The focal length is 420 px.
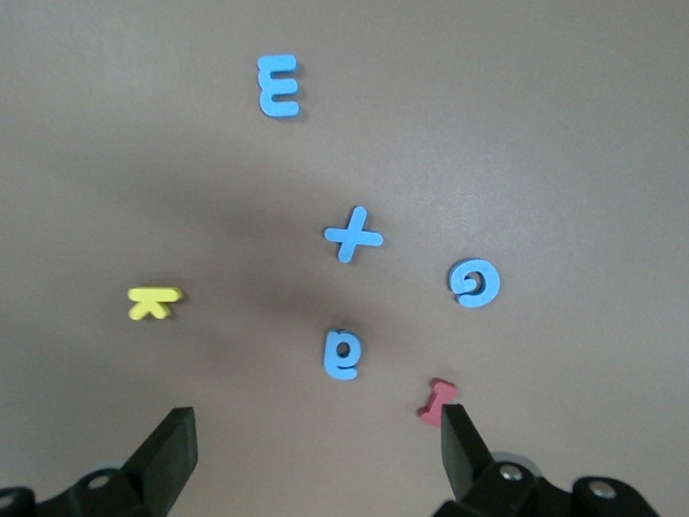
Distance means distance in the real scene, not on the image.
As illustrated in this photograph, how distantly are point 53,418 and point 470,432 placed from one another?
31.6 centimetres

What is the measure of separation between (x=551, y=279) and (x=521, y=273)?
21mm

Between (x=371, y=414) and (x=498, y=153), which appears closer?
(x=498, y=153)

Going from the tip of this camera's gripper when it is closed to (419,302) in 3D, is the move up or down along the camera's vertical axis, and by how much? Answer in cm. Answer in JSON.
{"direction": "up", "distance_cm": 3.1}

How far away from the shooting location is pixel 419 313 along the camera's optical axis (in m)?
0.283

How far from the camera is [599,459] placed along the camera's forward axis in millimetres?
293

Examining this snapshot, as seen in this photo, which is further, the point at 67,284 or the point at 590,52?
the point at 67,284

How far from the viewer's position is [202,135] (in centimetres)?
27.2

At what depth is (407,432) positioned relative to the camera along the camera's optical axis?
295 millimetres

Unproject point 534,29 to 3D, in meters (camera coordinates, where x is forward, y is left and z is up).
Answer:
(0.256, -0.116, 0.143)

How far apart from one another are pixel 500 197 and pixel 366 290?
10.6 cm

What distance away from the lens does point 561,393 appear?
11.30 inches

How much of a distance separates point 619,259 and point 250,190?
9.78 inches

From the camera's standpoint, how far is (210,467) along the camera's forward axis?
0.999 ft

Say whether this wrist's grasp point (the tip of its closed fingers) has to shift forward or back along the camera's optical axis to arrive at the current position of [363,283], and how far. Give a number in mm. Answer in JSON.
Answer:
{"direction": "forward", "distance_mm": 118}

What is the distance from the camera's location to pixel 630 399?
286mm

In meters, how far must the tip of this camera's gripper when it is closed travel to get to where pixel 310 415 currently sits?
0.143

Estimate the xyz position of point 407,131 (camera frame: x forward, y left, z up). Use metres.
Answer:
(0.267, -0.039, 0.082)

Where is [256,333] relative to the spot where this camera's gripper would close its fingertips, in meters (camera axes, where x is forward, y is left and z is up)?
(0.126, 0.052, 0.009)

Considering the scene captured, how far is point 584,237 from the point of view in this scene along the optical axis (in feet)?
0.893

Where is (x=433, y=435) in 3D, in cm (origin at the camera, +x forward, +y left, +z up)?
(29.5, -6.1, -12.5)

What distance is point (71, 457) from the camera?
0.307 metres

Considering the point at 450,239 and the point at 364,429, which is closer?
the point at 450,239

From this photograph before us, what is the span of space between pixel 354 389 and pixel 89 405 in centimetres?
19.4

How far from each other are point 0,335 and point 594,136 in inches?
16.86
